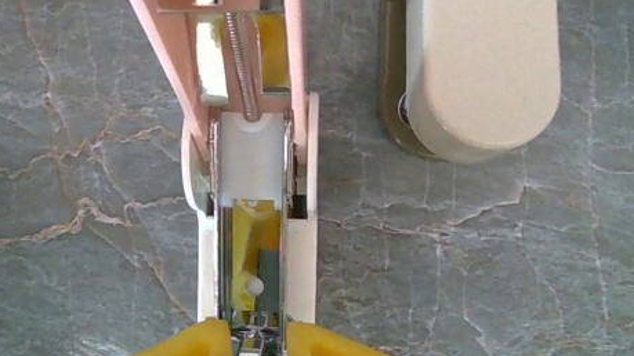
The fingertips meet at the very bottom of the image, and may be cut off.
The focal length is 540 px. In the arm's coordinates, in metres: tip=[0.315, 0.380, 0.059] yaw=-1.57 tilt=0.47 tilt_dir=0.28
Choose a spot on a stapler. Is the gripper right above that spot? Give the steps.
Stapler: at (243, 131)
Where the gripper would land: (279, 311)
Gap right in the image ~ -0.006 m
Gap up in the image ~ 0.039 m
Image right, in the arm's axes = (cos(yaw), sin(yaw)) = (cos(-1.57), sin(-1.57)) = (0.001, -1.000)
Image up, in the arm's axes = (-sin(yaw), cos(yaw)) = (1.000, 0.001)
Move = gap right * image right + gap up * image up = -0.006 * (0.001, -1.000) + 0.039 * (1.000, 0.001) = (0.039, 0.006) m
Goal = tip + move = (0.315, 0.380) + (0.039, 0.006) = (0.354, 0.386) m
Distance to move = sqrt(0.039**2 + 0.006**2) = 0.039 m
Lined up (within 0.02 m)? 0.039 >= 0.02, so no
